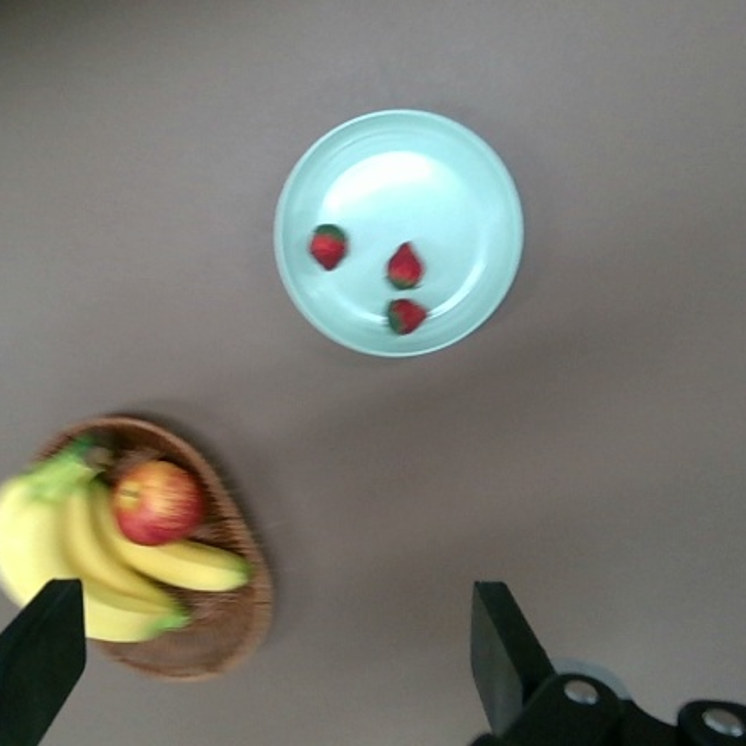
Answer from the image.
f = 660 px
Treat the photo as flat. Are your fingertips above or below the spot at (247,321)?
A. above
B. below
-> B
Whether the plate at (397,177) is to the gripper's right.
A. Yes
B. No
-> A
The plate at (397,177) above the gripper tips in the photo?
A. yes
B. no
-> A
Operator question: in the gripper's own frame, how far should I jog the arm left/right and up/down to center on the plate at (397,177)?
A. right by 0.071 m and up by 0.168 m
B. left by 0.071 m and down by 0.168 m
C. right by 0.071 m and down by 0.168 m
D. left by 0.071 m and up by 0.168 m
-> A
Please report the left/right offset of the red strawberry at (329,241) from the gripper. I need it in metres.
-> Right by 0.016 m.
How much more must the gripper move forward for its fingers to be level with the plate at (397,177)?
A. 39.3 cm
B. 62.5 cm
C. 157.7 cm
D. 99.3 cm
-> A
